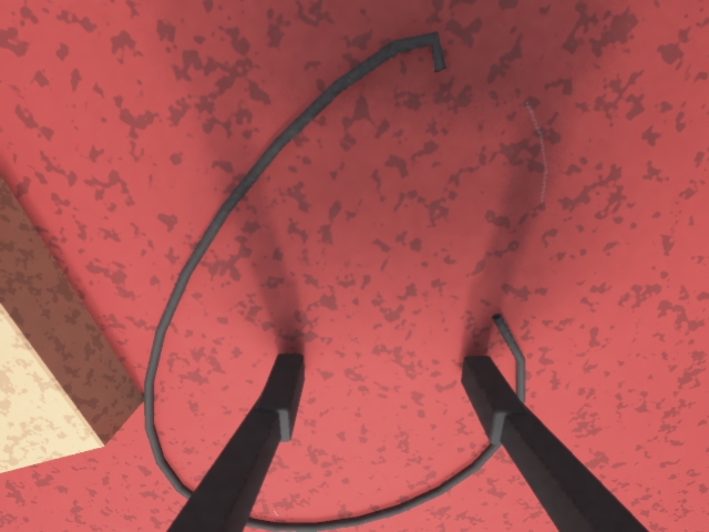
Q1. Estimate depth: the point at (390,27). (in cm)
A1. around 9.4 cm

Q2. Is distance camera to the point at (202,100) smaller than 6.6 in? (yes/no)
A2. yes

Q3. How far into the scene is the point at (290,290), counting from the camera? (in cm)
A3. around 12.1 cm

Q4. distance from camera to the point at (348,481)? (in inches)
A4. around 6.0 in

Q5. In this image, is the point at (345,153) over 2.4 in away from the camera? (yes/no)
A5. yes

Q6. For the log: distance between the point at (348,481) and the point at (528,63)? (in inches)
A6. around 7.2 in

